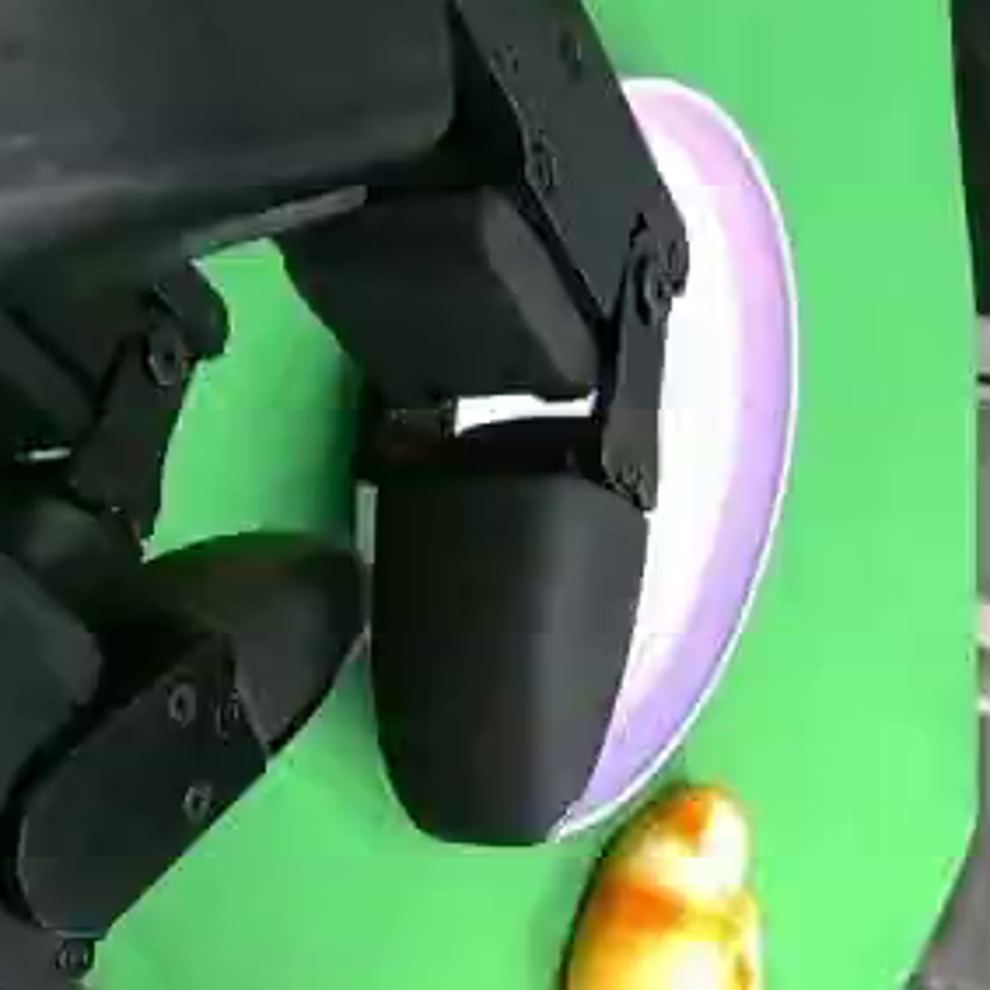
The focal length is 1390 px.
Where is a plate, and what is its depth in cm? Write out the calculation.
Position in the image: (746, 348)
Edge pixels: (671, 754), (720, 112)
Size in pixels = sqrt((720 - 671)**2 + (754 - 112)**2) = 644 px
Physical size ~ 18.5 cm
Depth = focal length * physical size / size in pixels = 1390 * 18.5 / 644 = 39.9 cm
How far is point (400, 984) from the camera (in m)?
0.38
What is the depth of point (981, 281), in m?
1.11
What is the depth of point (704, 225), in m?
0.40
